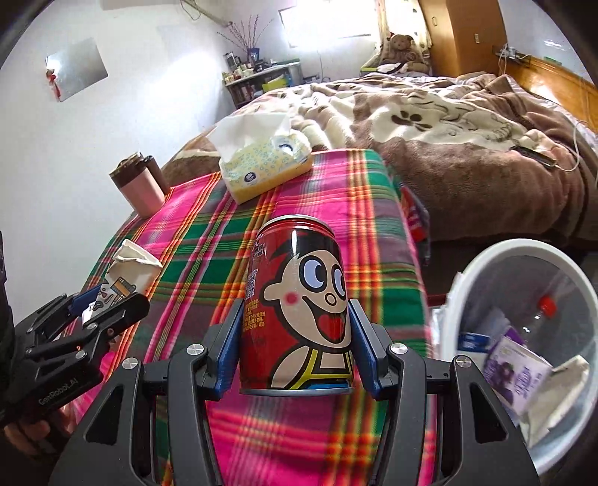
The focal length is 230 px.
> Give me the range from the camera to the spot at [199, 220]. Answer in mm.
342 millimeters
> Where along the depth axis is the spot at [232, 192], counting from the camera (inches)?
12.5 inches
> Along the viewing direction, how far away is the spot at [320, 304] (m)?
0.089 meters
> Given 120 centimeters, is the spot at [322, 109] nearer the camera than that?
yes
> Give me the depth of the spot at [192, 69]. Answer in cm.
142.0 centimeters
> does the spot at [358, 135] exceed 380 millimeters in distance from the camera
yes
